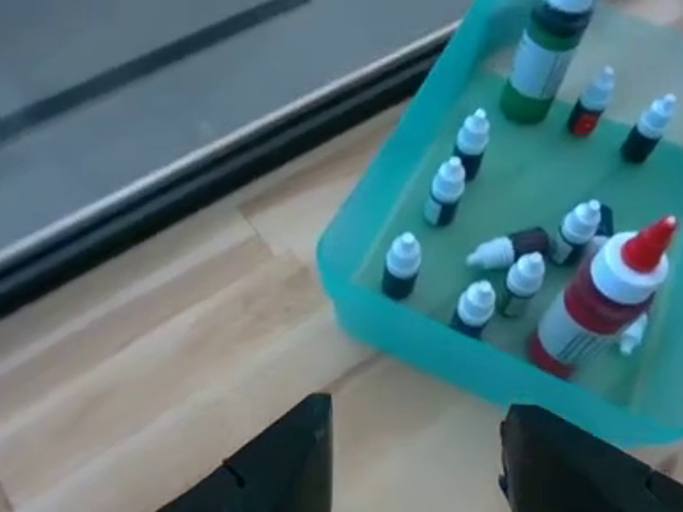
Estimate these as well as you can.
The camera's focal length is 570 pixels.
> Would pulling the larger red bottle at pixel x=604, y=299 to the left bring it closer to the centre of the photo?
yes
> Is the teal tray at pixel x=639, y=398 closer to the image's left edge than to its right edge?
no
